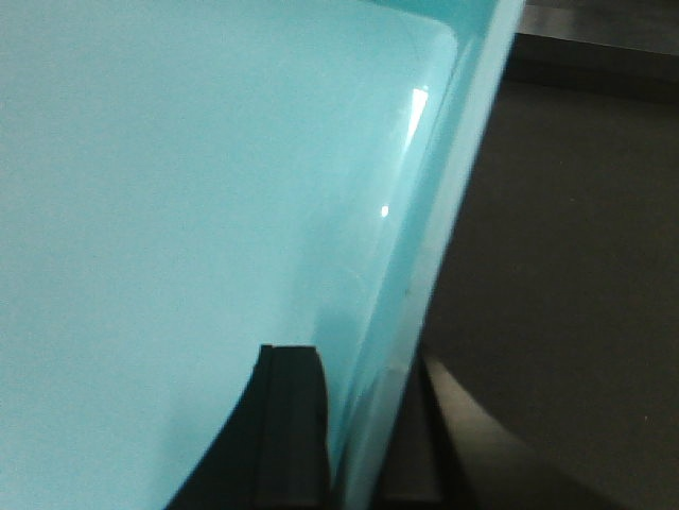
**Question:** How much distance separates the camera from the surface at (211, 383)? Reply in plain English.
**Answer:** The distance between the lens and the surface at (211, 383) is 165 mm.

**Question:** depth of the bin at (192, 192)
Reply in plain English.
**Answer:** Relative to the camera, the bin at (192, 192) sits at a depth of 175 mm.

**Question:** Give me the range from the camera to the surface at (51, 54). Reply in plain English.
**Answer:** The image puts the surface at (51, 54) at a depth of 194 mm.

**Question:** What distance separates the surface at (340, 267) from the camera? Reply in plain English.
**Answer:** The image puts the surface at (340, 267) at a depth of 165 mm.

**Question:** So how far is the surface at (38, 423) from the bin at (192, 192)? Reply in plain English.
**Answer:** The straight-line distance between the surface at (38, 423) and the bin at (192, 192) is 86 mm.

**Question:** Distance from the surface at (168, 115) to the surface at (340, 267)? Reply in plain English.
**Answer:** The actual distance between the surface at (340, 267) and the surface at (168, 115) is close to 82 mm.

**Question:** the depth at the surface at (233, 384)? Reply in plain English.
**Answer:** The range from the camera to the surface at (233, 384) is 165 mm.

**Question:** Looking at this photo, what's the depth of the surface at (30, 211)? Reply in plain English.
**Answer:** The z-distance from the camera to the surface at (30, 211) is 182 mm.

